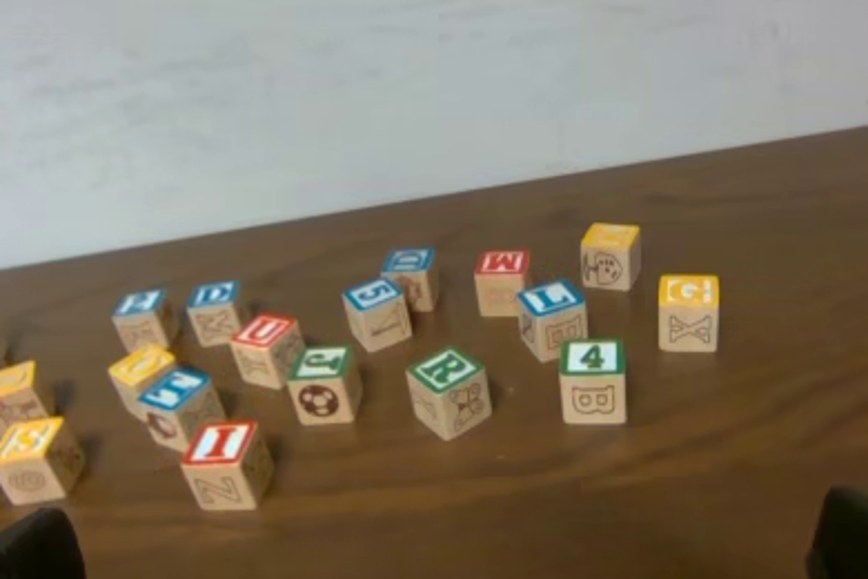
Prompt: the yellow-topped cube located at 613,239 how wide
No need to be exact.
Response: Maybe 3 centimeters.

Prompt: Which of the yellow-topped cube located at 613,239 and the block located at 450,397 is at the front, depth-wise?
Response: It's the block.

